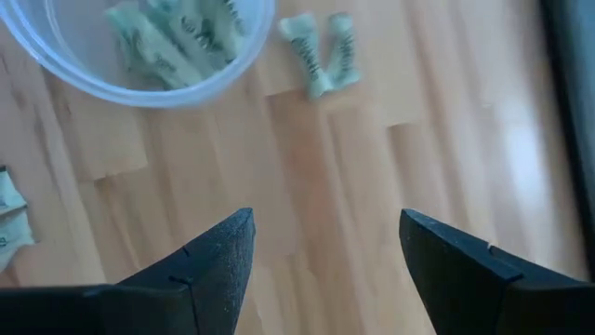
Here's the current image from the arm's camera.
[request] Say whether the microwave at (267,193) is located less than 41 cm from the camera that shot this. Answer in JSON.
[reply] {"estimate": null}
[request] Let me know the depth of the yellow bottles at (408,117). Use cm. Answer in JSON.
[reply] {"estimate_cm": null}
